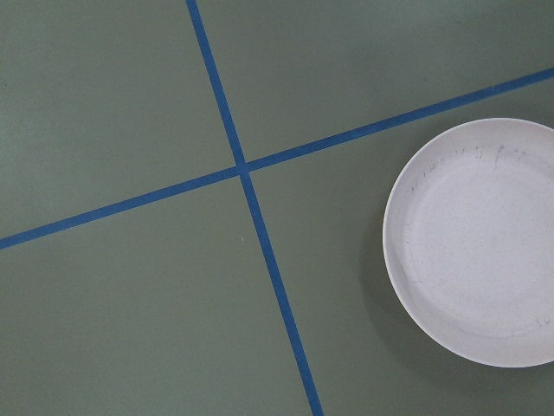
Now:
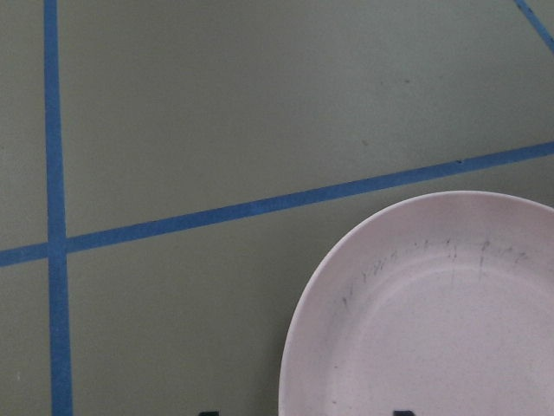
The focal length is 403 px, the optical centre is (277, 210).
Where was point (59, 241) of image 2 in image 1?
[242, 164]
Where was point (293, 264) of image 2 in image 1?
[381, 168]
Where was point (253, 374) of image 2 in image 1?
[362, 231]
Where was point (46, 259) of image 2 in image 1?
[238, 176]
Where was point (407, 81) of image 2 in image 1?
[457, 22]
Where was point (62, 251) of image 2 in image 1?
[246, 171]
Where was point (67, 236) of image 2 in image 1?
[246, 161]
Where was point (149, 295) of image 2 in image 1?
[300, 193]
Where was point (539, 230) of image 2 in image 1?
[535, 140]
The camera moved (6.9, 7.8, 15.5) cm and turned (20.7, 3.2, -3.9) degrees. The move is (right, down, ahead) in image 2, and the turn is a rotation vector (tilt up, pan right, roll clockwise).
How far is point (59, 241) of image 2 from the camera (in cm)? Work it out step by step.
Match in image 1: (242, 164)
Lens distortion: small
Without the rotation = (242, 164) rotated by (-20.7, -3.2, 3.9) degrees = (216, 309)
Parallax in x = 216 - 59 = 157 px
Pixels from centre = 216 - 277 = -61 px
Depth = (focal length × move right - pixels from centre × move ahead) / parallax = (403 × 6.9 - (-61) × 15.5) / 157 = (2780.7 - (-945.5)) / 157 = 3726.2 / 157 = 23.7 cm
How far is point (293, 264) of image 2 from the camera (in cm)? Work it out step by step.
Match in image 1: (381, 168)
Lens distortion: small
Without the rotation = (381, 168) rotated by (-20.7, -3.2, 3.9) degrees = (358, 322)
Parallax in x = 358 - 293 = 65 px
Pixels from centre = 358 - 277 = 81 px
Depth = (focal length × move right - pixels from centre × move ahead) / parallax = (403 × 6.9 - 81 × 15.5) / 65 = (2780.7 - 1255.5) / 65 = 1525.2 / 65 = 23.5 cm
